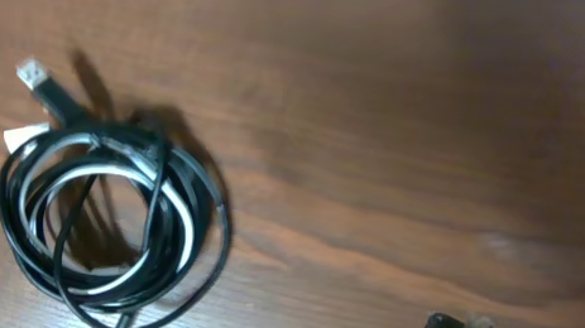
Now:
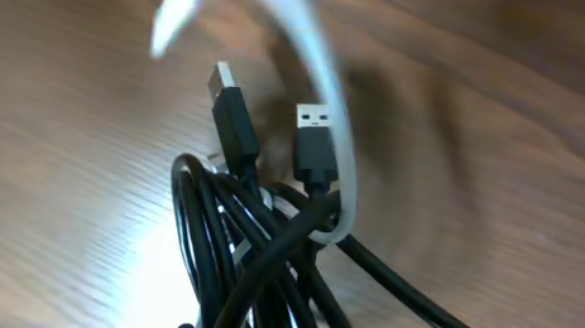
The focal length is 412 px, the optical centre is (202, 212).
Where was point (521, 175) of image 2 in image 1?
[228, 262]
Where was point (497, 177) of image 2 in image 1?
[214, 264]
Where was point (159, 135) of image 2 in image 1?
out of view
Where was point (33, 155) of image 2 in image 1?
out of view
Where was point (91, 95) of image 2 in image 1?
out of view
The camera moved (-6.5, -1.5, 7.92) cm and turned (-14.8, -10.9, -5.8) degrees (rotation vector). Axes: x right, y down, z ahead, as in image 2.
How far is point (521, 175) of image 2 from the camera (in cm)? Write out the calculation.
Match in image 1: (228, 262)
Lens distortion: small
Without the rotation = (228, 262) rotated by (14.8, 10.9, 5.8) degrees = (309, 161)
Parallax in x = 309 - 521 = -212 px
Pixels from centre = 309 - 202 = 107 px
Depth = (focal length · move right - pixels from centre · move ahead) / parallax = (412 · (-6.5) - 107 · 7.92) / (-212) = (-2678 - 847.44) / (-212) = -3525.44 / (-212) = 16.6 cm
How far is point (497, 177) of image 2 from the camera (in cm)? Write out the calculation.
Match in image 1: (214, 264)
Lens distortion: small
Without the rotation = (214, 264) rotated by (14.8, 10.9, 5.8) degrees = (294, 162)
Parallax in x = 294 - 497 = -203 px
Pixels from centre = 294 - 202 = 92 px
Depth = (focal length · move right - pixels from centre · move ahead) / parallax = (412 · (-6.5) - 92 · 7.92) / (-203) = (-2678 - 728.64) / (-203) = -3406.64 / (-203) = 16.8 cm
